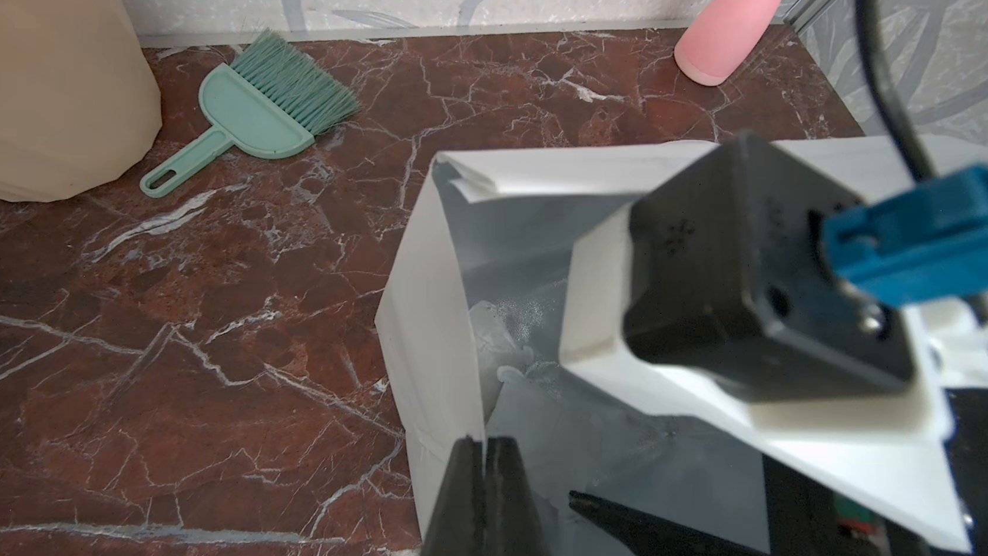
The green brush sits 0.393 metres from the camera.
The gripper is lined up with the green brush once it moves 0.214 metres left and 0.022 metres up.
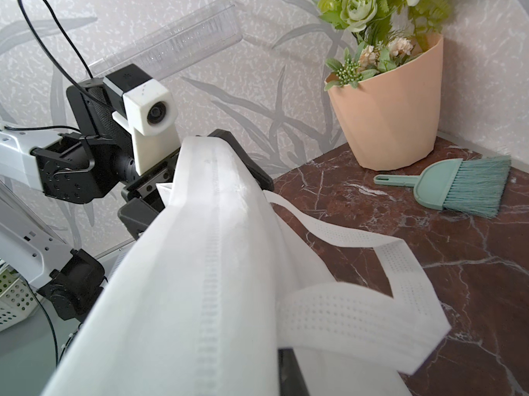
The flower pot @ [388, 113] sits 0.440 metres from the camera.
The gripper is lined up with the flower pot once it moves 0.195 metres right and 0.020 metres up.
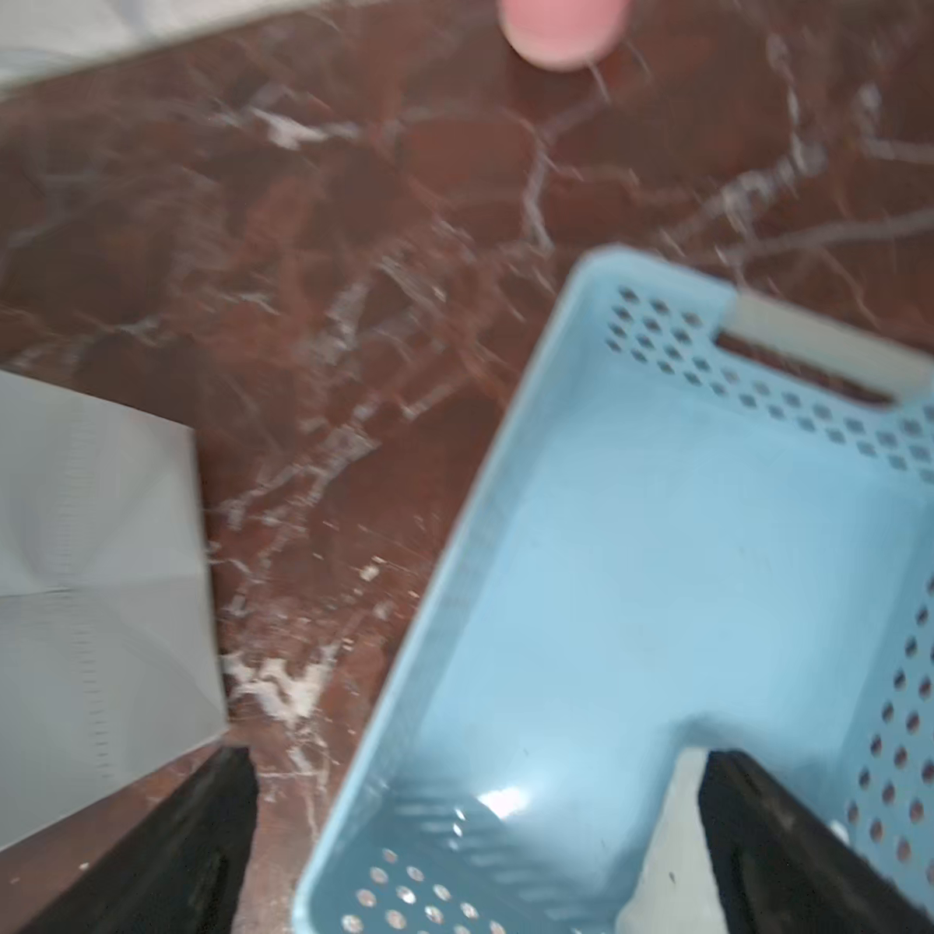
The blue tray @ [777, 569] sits 0.279 metres from the camera.
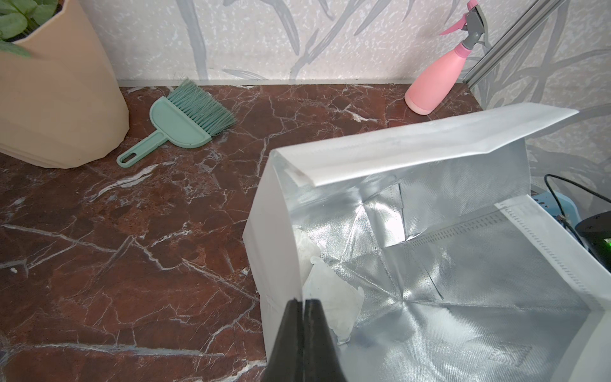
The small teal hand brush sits 0.397 metres from the camera.
